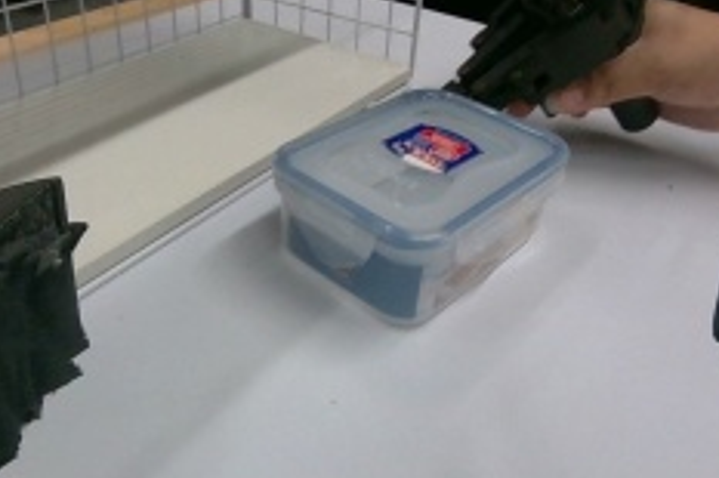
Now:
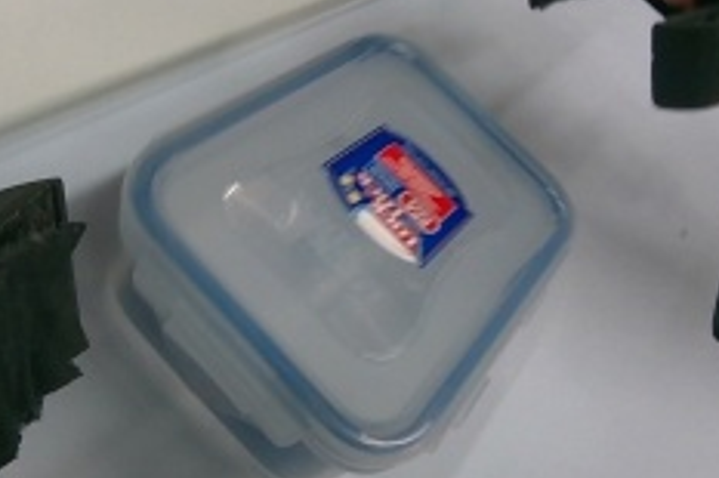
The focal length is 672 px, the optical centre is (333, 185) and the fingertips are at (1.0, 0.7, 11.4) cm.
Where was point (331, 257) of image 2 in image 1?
[388, 173]
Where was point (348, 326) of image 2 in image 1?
[400, 200]
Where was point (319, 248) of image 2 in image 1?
[381, 170]
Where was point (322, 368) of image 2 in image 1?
[383, 216]
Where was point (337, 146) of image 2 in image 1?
[391, 133]
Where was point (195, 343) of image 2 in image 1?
[317, 217]
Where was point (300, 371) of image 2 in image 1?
[369, 211]
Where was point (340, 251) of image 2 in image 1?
[394, 171]
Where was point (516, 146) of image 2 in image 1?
[517, 123]
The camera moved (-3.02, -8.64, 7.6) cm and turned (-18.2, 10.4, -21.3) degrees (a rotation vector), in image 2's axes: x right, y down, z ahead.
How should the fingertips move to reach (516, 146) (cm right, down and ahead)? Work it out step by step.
Same point in image 1: (517, 123)
Lens distortion: small
Without the rotation = (517, 123) rotated by (18.2, -10.4, 21.3) degrees = (451, -42)
Disparity in y = -42 − 146 = -188 px
Pixels from centre = -42 − 185 = -227 px
Depth = (focal length × move down − pixels from centre × move ahead) / disparity = (672 × (-8.64) − (-227) × 7.6) / (-188) = (-5806.08 − (-1725.2)) / (-188) = -4080.88 / (-188) = 21.7 cm
Right of the camera = (x − centre x) × depth / focal length = (516 − 333) × 21.7 / 672 = 5.9 cm
Down from the camera = (y − centre y) × depth / focal length = (146 − 185) × 21.7 / 672 = -1.3 cm
Offset = (right, down, depth) − fingertips = (5.9, -1.3, 21.7) − (1.0, 0.7, 11.4) = (4.9, -2.0, 10.3) cm
Between the fingers? no
